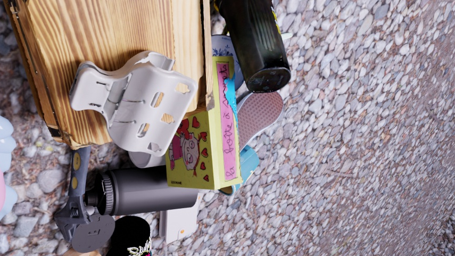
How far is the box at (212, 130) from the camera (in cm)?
83.4
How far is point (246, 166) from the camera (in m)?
1.040
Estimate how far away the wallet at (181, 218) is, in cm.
111.1
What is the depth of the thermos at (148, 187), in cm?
90.8
